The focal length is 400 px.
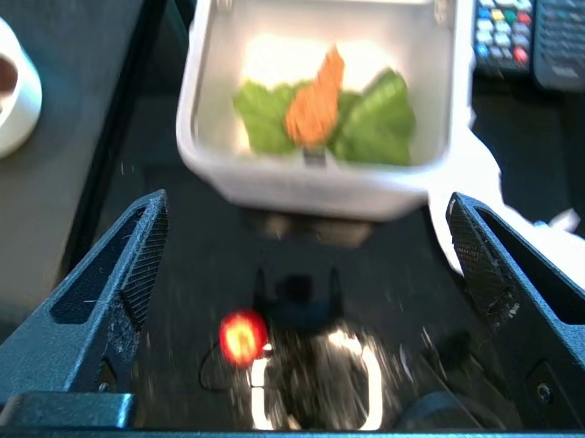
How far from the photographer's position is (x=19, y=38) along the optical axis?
348 millimetres

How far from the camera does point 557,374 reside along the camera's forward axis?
0.075 metres

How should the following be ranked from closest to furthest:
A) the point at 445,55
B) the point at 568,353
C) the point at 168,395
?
the point at 568,353, the point at 445,55, the point at 168,395

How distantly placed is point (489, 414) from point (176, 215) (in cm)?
28.2

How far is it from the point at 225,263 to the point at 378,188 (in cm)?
15.0

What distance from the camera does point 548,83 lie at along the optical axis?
32.6cm

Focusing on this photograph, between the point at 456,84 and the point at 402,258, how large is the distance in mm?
147

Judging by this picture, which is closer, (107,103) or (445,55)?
(445,55)

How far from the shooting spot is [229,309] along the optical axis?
12.14 inches

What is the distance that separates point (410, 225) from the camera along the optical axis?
1.050 feet

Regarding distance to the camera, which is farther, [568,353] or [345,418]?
[345,418]

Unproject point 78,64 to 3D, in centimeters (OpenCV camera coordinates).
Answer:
(-18.9, -13.7, 34.3)

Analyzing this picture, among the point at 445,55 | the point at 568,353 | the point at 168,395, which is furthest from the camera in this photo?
the point at 168,395

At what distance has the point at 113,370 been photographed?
0.078m

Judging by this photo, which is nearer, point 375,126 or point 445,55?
point 445,55

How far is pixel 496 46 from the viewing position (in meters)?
0.332

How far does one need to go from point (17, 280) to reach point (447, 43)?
13.97 inches

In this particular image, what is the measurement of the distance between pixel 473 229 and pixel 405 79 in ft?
0.780

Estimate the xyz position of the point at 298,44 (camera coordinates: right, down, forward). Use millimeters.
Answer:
(4, -139, 317)

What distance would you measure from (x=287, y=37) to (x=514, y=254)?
0.883ft

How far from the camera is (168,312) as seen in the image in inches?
12.14

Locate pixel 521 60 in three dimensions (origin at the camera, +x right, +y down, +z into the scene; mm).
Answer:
(187, -129, 330)

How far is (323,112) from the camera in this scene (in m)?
0.297
